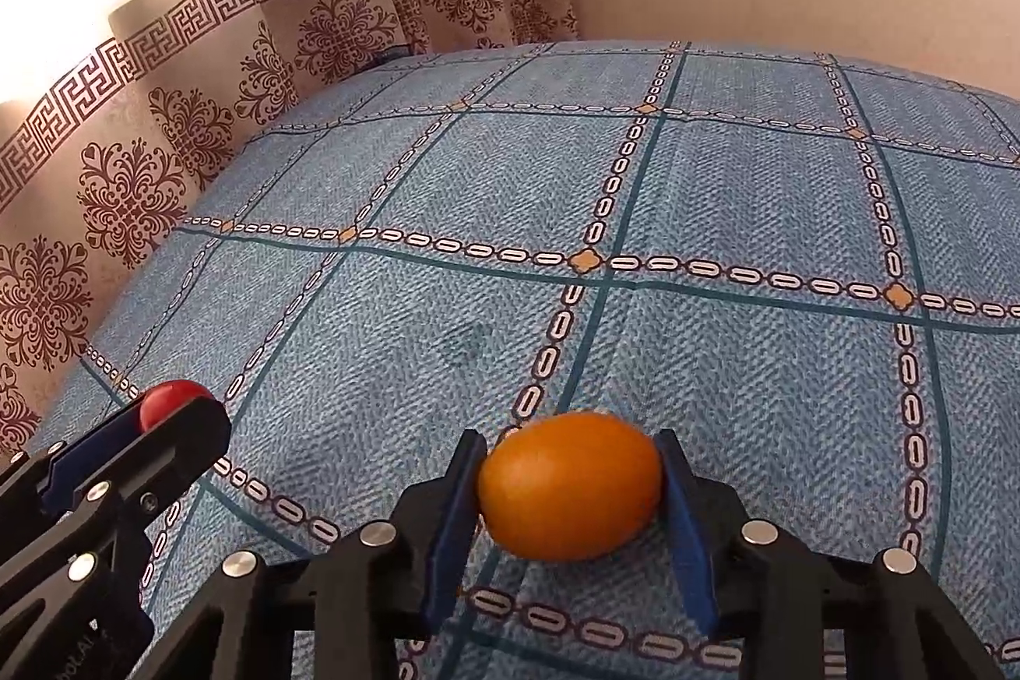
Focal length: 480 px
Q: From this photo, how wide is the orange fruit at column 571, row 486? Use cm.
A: Around 4.0 centimeters
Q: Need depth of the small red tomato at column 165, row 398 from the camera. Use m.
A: Around 0.100 meters
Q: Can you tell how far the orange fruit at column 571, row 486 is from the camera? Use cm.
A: Around 9.4 centimeters
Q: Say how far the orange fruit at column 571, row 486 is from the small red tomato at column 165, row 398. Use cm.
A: Around 11.5 centimeters
